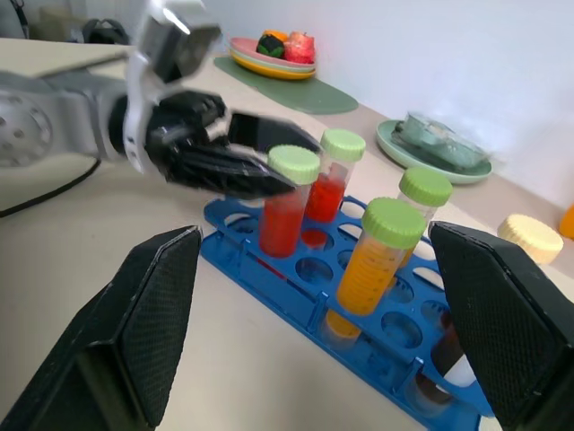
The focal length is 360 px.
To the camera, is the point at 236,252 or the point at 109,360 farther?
the point at 236,252

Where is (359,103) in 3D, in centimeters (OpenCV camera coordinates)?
(16.1, -23.3, 74.2)

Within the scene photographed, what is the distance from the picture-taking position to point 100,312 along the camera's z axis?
0.201 feet

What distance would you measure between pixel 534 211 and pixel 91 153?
57.0 cm

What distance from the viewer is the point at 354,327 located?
234 mm

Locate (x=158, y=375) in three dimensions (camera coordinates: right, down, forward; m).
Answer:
(-0.025, 0.032, 0.070)

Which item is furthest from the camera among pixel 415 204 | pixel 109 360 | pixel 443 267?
pixel 415 204

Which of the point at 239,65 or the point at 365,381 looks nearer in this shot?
the point at 365,381

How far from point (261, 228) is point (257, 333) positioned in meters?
0.077

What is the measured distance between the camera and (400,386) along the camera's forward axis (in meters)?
0.223

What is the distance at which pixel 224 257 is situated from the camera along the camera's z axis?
0.968ft

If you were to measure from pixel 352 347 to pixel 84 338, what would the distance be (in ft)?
0.701

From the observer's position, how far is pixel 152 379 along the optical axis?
6.8cm

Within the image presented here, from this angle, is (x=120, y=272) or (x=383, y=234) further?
(x=383, y=234)

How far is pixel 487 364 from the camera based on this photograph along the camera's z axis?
0.239ft

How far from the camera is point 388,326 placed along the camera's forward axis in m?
0.234

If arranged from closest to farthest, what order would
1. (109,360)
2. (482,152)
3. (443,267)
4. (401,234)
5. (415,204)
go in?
(109,360)
(443,267)
(401,234)
(415,204)
(482,152)

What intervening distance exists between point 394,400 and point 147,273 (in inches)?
8.63

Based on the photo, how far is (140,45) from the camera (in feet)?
0.653

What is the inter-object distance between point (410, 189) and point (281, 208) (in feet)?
0.287

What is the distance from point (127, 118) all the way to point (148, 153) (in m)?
0.024

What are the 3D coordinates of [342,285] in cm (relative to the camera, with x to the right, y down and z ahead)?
(3.8, 4.5, 22.6)

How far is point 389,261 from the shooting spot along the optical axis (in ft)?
0.640
